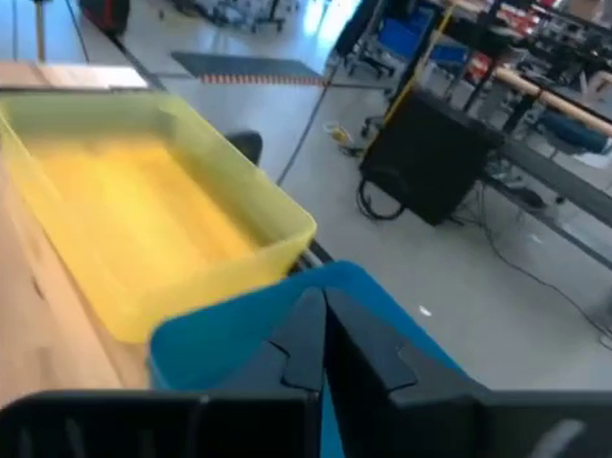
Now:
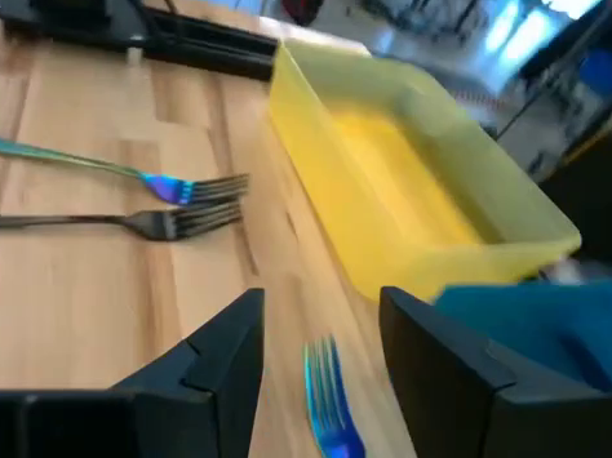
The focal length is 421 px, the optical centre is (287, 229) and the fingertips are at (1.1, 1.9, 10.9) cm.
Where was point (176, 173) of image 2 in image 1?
out of view
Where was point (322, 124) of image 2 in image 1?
[42, 184]
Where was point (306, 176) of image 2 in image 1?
[51, 234]
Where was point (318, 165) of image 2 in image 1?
[54, 224]
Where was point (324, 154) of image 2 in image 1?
[54, 212]
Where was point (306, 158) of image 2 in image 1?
[45, 216]
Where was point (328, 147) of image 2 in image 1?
[56, 206]
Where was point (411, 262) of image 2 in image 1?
[137, 306]
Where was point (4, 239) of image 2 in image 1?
out of view
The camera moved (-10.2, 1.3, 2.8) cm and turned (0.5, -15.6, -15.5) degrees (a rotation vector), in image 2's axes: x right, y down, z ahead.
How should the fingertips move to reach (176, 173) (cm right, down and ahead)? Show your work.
In image 1: out of view, so can't triangulate
Depth ≈ 30.4 cm
Right of the camera = (x - centre x) × depth / focal length = (176 - 287) × 30.4 / 421 = -8.0 cm
Down from the camera = (y - centre y) × depth / focal length = (173 - 229) × 30.4 / 421 = -4.0 cm
From the fingertips = (right, down, depth) - fingertips = (-8.0, -4.0, 30.4) - (1.1, 1.9, 10.9) = (-9.1, -5.9, 19.5) cm
Is that point where the fingertips would close? no
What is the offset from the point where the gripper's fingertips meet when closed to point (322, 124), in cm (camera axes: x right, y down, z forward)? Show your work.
In image 1: (42, 184)
Lens distortion: small
With the camera's turn undone = (42, 184) rotated by (-0.5, 15.6, 15.5) degrees = (194, 149)
Disparity in x = 194 - 322 = -128 px
Pixels from centre = 194 - 287 = -93 px
Depth = (focal length × move right - pixels from centre × move ahead) / disparity = (421 × (-10.2) - (-93) × 2.8) / (-128) = (-4294.2 - (-260.4)) / (-128) = -4033.8 / (-128) = 31.5 cm
Right of the camera = (x - centre x) × depth / focal length = (322 - 287) × 31.5 / 421 = 2.6 cm
Down from the camera = (y - centre y) × depth / focal length = (124 - 229) × 31.5 / 421 = -7.9 cm
From the fingertips = (right, down, depth) - fingertips = (2.6, -7.9, 31.5) - (1.1, 1.9, 10.9) = (1.5, -9.8, 20.6) cm
Is that point where the fingertips would close? no
